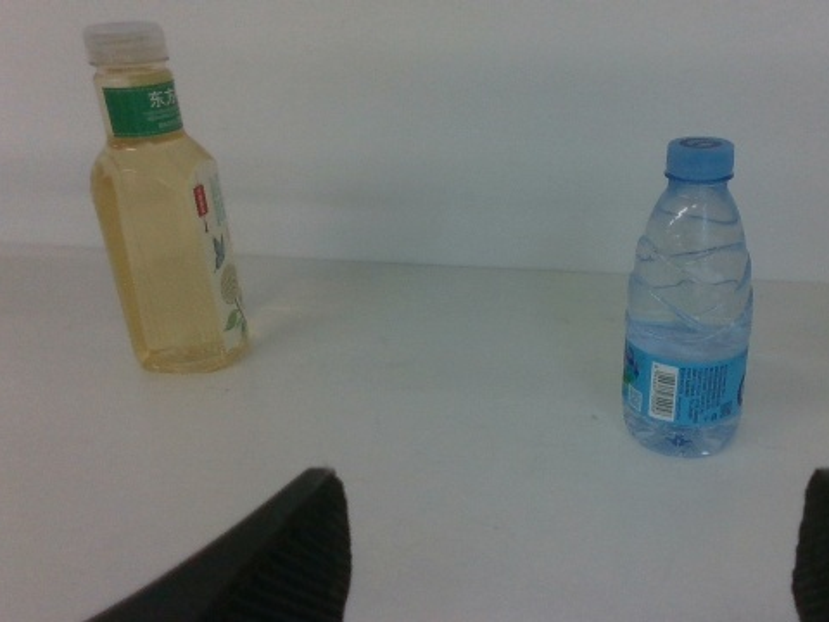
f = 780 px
I need to move sideways to line up with the bottle at (154, 171), and the move is 225 millimeters left.
The gripper's remaining advance to be level with the bottle at (154, 171) is 344 millimeters.
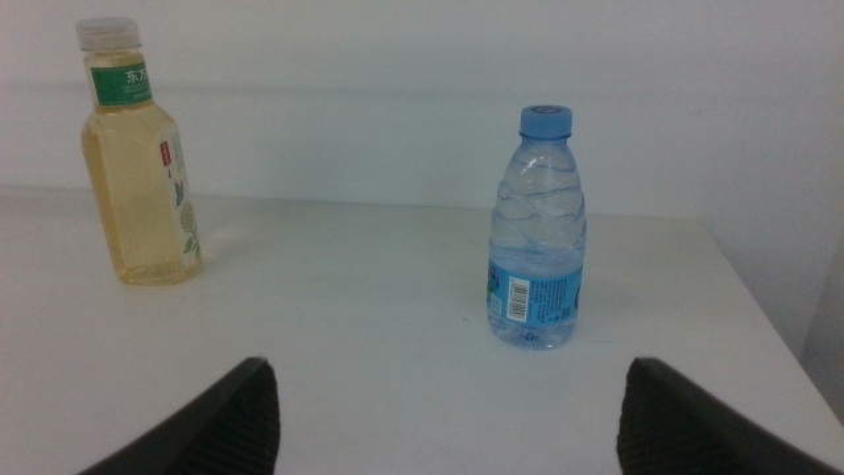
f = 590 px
I need to move sideways to line up with the bottle at (537, 235), and the move is 68 millimeters right.
The gripper's remaining advance to be level with the bottle at (537, 235) is 261 millimeters.
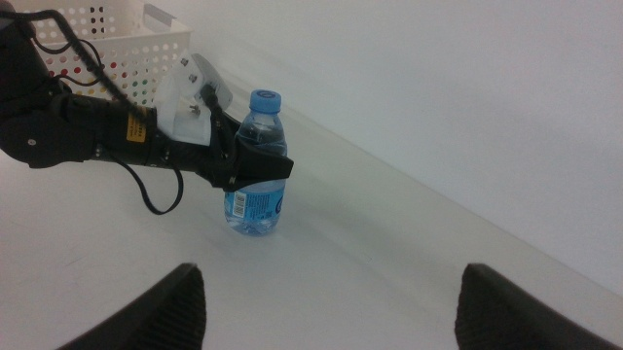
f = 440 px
I need to move sideways to line up with the bottle, and the move is 69 millimeters left.
The gripper's remaining advance to be level with the bottle is 324 millimeters.
